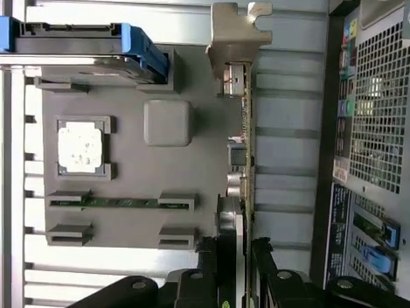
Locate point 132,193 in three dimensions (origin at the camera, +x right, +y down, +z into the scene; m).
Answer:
(-0.074, 0.040, 0.357)

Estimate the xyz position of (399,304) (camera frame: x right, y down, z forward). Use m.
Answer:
(0.051, 0.040, 0.089)

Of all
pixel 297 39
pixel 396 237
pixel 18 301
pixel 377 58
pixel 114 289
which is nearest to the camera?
pixel 114 289

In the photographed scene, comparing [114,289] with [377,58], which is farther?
[377,58]

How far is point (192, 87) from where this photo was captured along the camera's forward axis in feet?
1.130

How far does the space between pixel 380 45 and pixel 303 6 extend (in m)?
0.115

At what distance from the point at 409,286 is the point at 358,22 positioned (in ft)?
0.685

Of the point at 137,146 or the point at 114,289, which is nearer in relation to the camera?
the point at 114,289

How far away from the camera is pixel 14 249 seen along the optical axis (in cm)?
38.0

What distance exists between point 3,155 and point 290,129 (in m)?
0.303

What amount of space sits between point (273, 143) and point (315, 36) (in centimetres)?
11.5

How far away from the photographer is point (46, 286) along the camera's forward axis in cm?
38.2

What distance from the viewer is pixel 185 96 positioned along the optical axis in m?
0.345

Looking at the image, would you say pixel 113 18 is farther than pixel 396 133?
Yes

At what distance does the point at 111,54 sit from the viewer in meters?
0.198

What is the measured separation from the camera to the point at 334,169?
329 millimetres

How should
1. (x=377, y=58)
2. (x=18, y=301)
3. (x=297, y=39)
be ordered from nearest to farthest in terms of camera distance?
(x=377, y=58)
(x=297, y=39)
(x=18, y=301)

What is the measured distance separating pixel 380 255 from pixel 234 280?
5.07 inches

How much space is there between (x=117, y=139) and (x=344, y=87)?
226 mm

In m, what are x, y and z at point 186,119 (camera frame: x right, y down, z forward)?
(-0.011, -0.021, 0.208)

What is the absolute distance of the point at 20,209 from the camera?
14.75 inches

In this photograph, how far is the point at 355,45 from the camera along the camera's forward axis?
0.290 metres

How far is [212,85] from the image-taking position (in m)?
0.343
